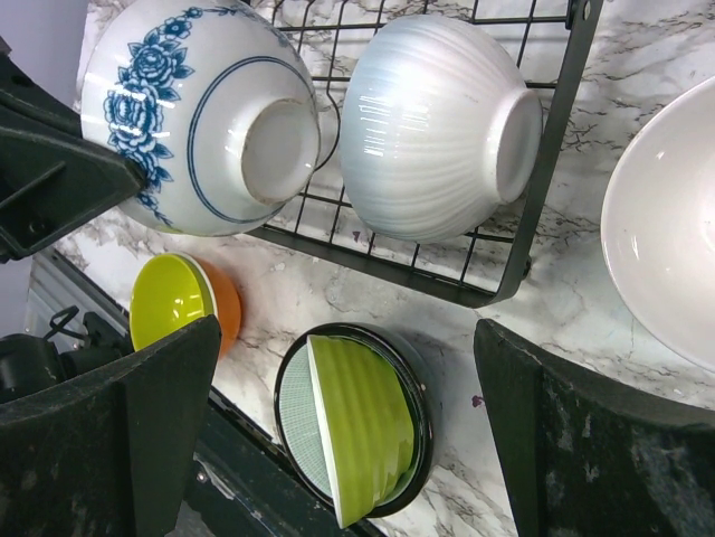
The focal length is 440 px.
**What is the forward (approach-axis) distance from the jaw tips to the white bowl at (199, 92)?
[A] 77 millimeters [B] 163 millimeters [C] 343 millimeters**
[A] 77 millimeters

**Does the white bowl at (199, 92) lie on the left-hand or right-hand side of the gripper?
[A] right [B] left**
[B] left

